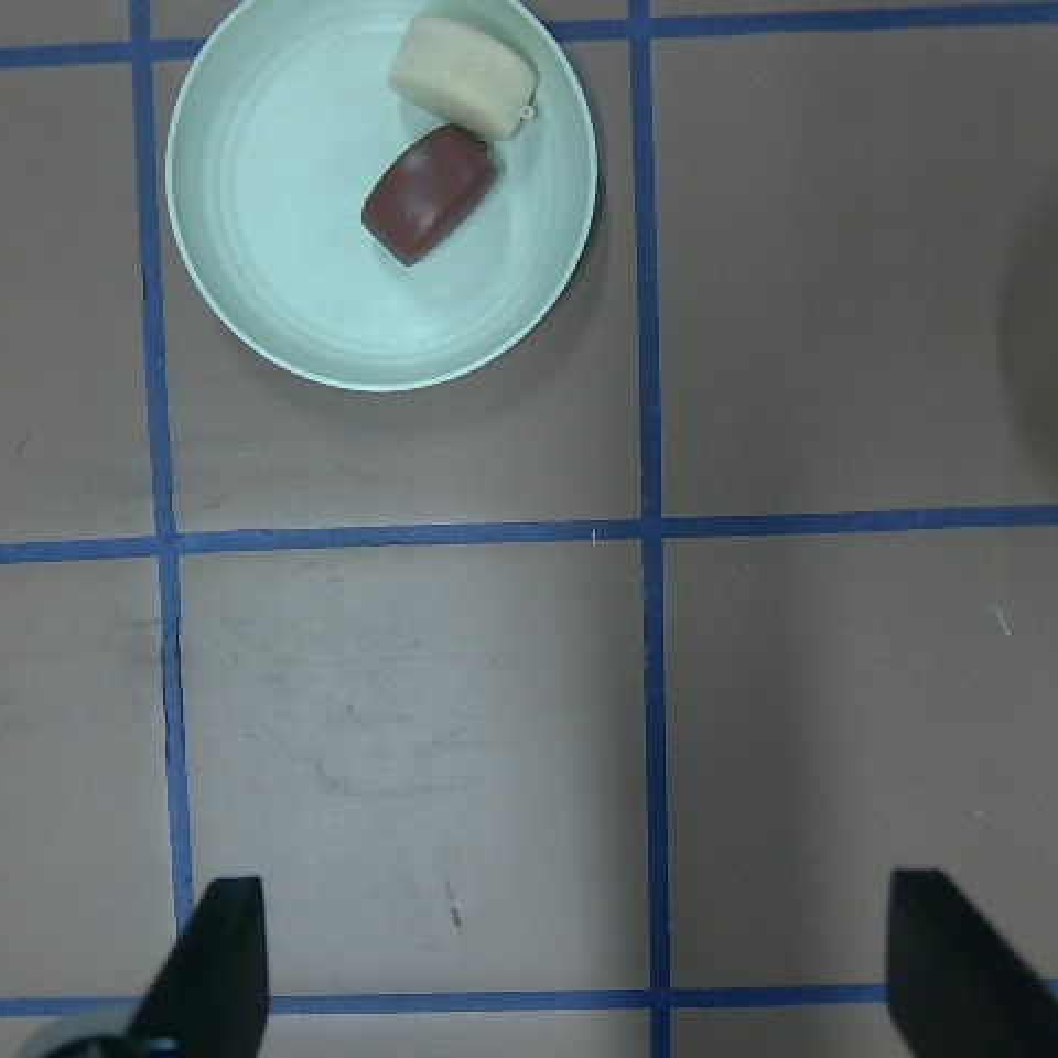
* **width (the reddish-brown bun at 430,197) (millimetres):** 39
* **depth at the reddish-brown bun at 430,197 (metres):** 0.46
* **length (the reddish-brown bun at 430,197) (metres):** 0.06
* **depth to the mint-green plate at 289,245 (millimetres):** 496
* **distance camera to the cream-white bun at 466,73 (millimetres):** 465
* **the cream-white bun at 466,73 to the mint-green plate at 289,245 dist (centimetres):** 12
